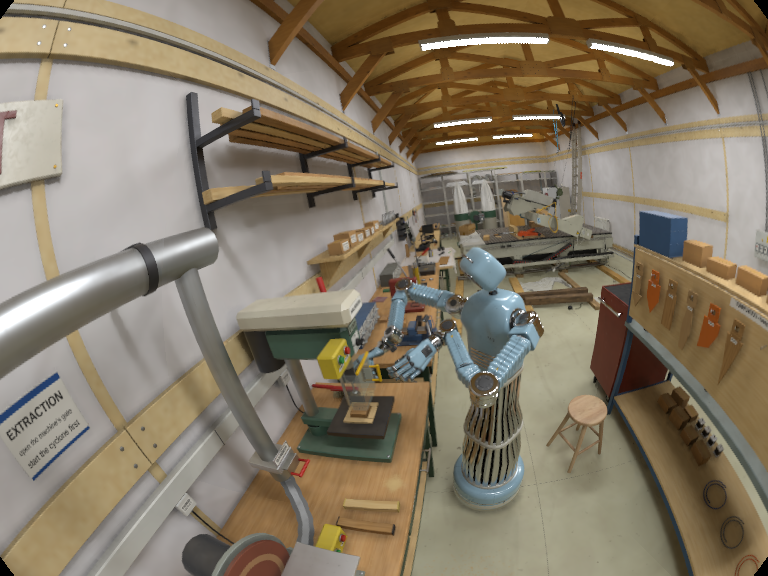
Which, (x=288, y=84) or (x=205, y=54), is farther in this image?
(x=288, y=84)

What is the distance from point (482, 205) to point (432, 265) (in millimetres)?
5536

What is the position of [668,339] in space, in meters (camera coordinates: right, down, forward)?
(1.584, 0.287, 0.981)

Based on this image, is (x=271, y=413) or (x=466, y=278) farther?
(x=466, y=278)

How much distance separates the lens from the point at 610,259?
16.663 feet

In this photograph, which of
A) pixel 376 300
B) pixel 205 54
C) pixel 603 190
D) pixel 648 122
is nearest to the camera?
pixel 205 54

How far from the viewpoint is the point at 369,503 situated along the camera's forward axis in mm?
797

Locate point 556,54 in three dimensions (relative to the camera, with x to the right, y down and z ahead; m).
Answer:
(3.192, -4.320, 3.241)

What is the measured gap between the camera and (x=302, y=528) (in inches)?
25.10

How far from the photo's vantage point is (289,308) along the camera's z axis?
0.918m

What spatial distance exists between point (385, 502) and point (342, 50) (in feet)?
12.276

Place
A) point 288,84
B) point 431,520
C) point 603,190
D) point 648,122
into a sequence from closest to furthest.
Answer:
point 431,520, point 288,84, point 648,122, point 603,190

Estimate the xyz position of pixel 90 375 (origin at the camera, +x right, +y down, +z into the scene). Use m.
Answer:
(-0.776, 0.231, 0.428)

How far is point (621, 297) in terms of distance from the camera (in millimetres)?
1650

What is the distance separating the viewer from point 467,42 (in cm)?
206.7

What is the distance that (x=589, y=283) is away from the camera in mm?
4187

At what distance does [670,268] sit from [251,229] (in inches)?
86.19

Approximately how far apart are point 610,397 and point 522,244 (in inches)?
148.57

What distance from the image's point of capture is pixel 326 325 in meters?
0.887

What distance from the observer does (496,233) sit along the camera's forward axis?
5891 millimetres

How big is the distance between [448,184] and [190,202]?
9.767 m

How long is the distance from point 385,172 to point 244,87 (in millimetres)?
3572

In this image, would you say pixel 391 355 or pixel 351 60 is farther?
pixel 351 60
